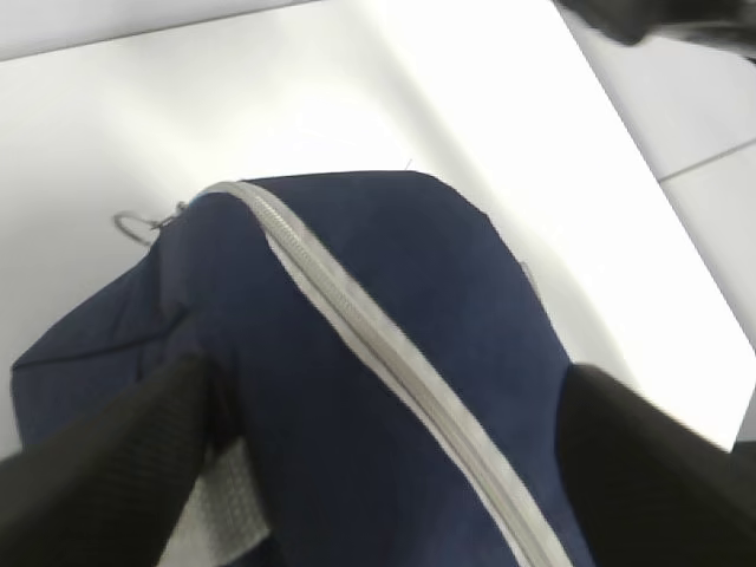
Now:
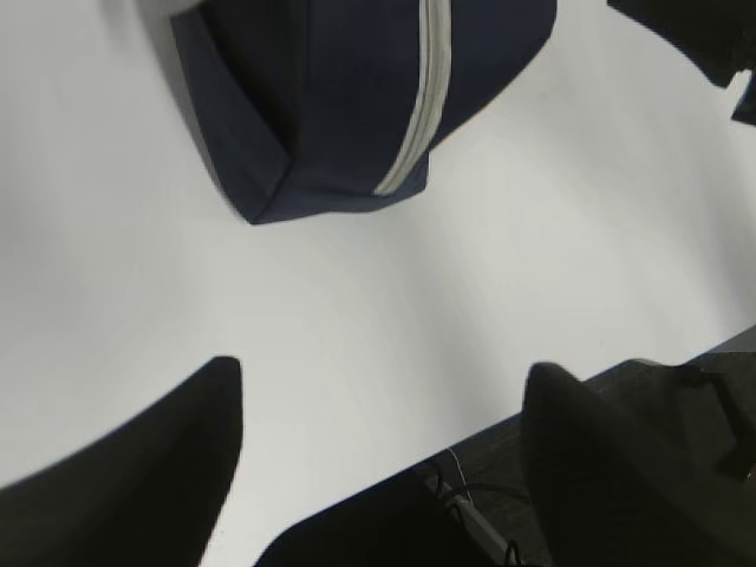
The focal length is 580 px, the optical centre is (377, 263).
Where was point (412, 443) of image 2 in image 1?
out of view
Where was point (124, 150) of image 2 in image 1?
out of view
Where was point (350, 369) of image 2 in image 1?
out of view
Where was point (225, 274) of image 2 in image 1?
out of view
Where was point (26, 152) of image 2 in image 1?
out of view
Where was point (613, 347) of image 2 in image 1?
out of view
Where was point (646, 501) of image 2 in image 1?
on the gripper
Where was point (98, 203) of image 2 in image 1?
out of view
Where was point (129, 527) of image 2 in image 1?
on the gripper
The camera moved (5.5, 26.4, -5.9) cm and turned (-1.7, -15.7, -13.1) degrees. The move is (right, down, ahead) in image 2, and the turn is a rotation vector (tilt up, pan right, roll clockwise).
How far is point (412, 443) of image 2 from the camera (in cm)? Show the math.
Match in image 1: out of view, so can't triangulate
Estimated depth: about 40.5 cm
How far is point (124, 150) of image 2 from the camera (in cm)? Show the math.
Match in image 1: out of view, so can't triangulate
Estimated depth: about 36.9 cm
